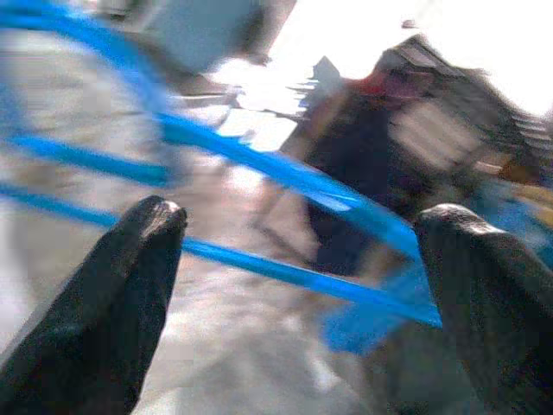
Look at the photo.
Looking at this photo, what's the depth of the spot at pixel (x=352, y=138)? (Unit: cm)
~86.9 cm
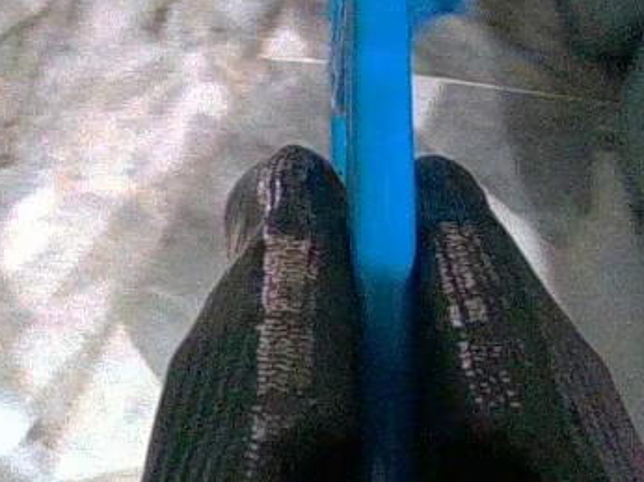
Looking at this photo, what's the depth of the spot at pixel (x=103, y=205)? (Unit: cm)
~85.5 cm
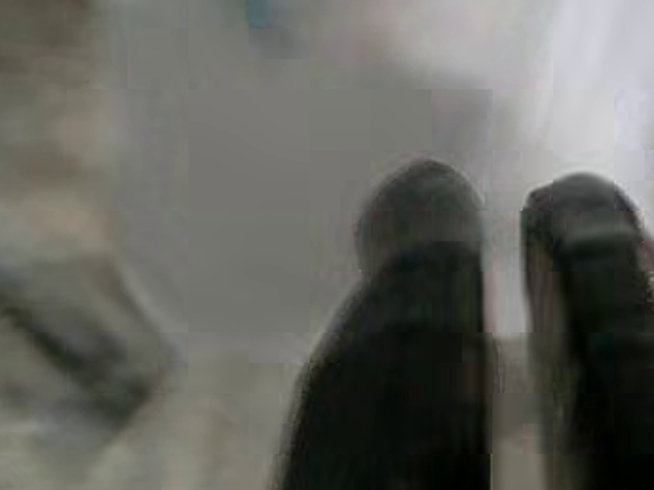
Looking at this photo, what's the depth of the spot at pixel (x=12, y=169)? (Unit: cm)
~90.8 cm
